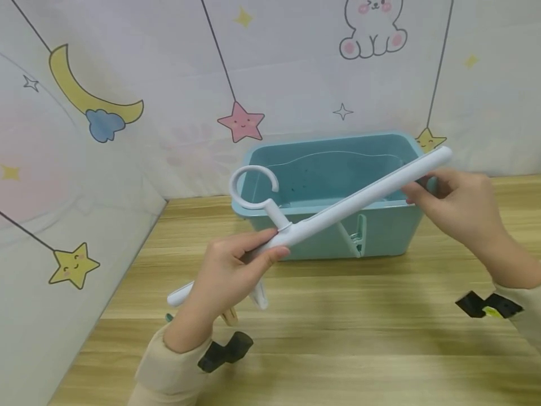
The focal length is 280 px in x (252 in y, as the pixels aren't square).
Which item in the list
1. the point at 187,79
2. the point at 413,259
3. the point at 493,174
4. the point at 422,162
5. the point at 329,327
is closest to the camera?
the point at 422,162

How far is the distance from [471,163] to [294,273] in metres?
0.50

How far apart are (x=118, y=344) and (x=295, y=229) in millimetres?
403

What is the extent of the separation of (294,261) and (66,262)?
15.28 inches

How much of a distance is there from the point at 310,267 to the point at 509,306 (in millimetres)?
299

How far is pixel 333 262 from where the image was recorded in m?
0.51

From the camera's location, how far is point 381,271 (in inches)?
18.80

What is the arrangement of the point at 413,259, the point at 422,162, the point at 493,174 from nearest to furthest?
the point at 422,162 → the point at 413,259 → the point at 493,174

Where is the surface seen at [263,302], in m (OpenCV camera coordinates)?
(-0.008, 0.133, 0.333)

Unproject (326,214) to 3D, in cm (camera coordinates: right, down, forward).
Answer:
(6.0, 1.4, 29.3)

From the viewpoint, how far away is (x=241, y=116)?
601mm

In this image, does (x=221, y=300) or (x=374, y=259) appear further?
(x=374, y=259)

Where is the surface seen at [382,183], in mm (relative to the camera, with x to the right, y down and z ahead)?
(114, -22, 273)

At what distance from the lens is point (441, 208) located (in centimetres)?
28.1

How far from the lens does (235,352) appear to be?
0.33m

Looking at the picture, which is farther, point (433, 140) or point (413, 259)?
point (433, 140)

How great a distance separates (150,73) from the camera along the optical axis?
54.7cm

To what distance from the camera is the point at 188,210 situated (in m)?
0.72

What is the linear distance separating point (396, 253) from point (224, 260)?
1.183ft

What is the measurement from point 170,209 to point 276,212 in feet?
1.65

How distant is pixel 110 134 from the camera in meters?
0.61

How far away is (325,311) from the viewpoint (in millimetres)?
443

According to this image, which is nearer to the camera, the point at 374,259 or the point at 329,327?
the point at 329,327
